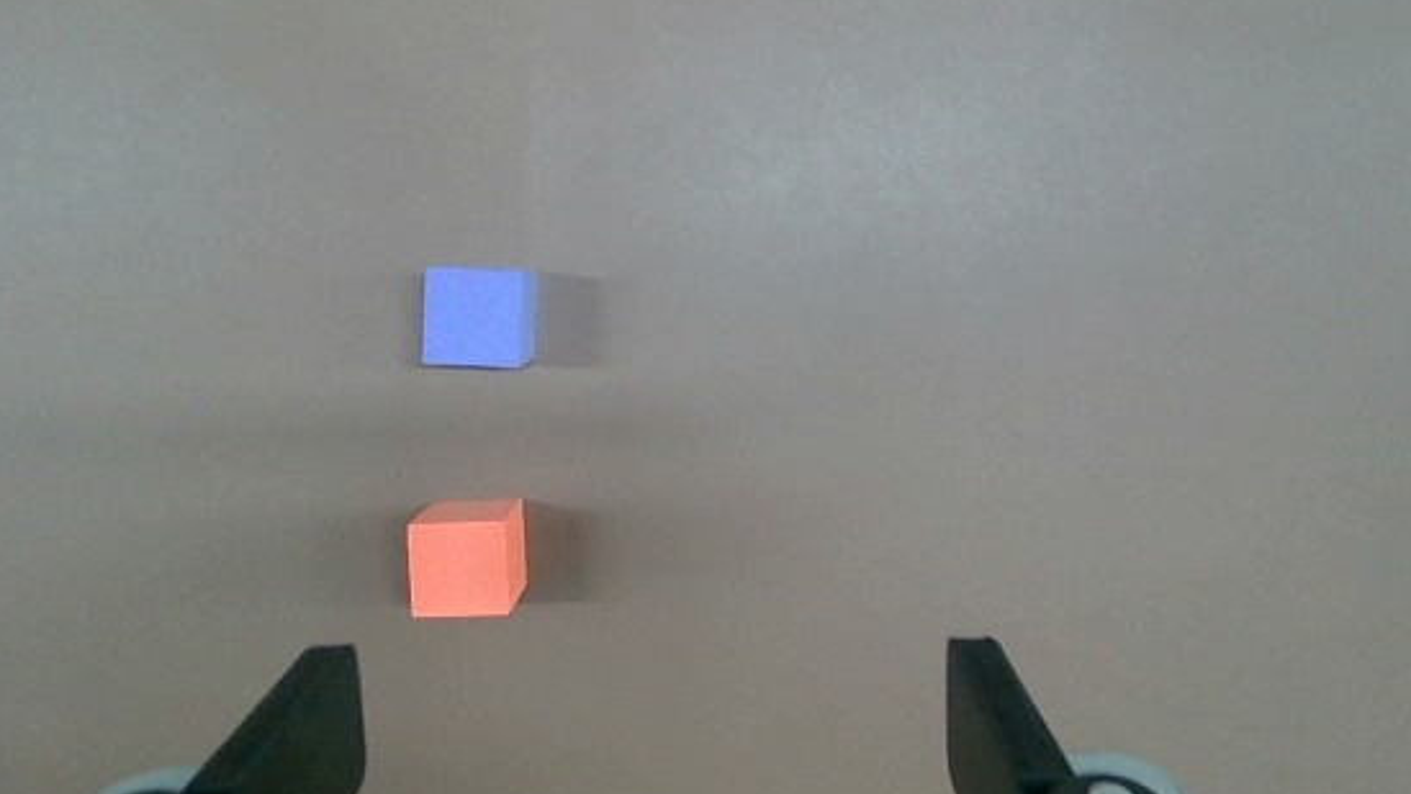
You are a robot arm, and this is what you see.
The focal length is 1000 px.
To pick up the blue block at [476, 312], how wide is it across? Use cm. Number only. 7
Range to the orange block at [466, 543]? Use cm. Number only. 62
